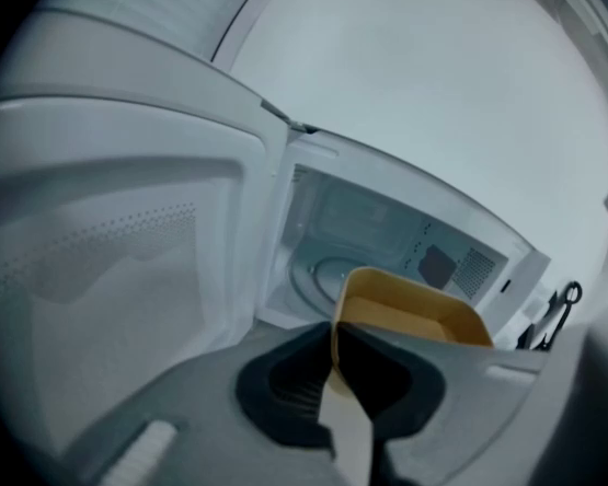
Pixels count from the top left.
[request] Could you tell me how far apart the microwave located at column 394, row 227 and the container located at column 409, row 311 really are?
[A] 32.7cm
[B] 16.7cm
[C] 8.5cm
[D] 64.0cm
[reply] [A]
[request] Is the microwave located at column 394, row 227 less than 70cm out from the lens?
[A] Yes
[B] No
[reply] [A]
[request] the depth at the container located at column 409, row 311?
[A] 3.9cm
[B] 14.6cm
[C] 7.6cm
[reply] [B]
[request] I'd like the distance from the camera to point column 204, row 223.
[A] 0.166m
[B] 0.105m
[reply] [B]
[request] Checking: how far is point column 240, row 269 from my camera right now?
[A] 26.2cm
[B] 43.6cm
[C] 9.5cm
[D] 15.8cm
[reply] [D]
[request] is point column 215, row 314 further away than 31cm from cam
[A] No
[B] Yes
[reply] [A]
